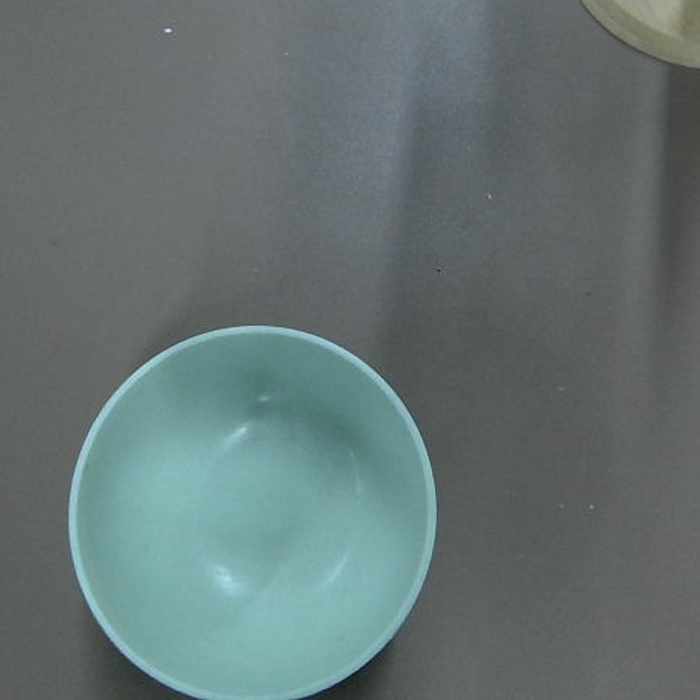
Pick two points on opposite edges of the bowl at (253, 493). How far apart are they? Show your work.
True size ≈ 13.5 cm
Edges: (69, 512), (435, 512)
Size in pixels = 435 - 69 = 366 px
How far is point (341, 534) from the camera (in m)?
0.30
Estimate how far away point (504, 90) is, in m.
0.35
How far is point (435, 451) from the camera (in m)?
0.32
